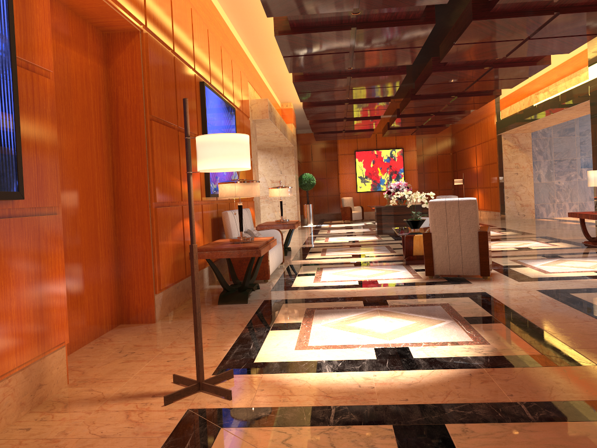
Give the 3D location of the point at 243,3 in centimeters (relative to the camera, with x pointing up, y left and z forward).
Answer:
(316, 86, 820)

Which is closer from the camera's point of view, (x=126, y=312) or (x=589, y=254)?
(x=126, y=312)

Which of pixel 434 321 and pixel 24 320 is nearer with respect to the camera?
pixel 24 320

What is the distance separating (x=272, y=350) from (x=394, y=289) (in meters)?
2.42

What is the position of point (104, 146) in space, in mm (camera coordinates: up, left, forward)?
(503, 1711, 4546)

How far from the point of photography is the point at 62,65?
3.90 metres

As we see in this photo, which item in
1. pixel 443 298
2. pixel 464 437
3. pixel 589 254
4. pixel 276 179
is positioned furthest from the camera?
pixel 276 179

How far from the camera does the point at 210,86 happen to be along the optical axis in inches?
267

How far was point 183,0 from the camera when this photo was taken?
5.96m

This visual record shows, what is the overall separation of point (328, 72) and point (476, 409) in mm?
7945

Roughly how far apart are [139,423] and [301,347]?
1.40 meters

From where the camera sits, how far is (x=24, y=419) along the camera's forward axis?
267cm

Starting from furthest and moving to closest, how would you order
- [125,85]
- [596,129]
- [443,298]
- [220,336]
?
1. [596,129]
2. [443,298]
3. [125,85]
4. [220,336]

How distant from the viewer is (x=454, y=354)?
3.34 m

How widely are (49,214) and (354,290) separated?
11.6 feet

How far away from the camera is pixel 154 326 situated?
4.53m

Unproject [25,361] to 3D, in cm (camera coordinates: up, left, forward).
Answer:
(-82, 141, 267)

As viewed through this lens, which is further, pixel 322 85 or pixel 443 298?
pixel 322 85

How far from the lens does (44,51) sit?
9.84 ft

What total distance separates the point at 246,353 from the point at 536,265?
4.81m

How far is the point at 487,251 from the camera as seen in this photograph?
5929 millimetres

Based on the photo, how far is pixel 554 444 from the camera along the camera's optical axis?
2128mm

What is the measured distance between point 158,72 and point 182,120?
0.79 meters
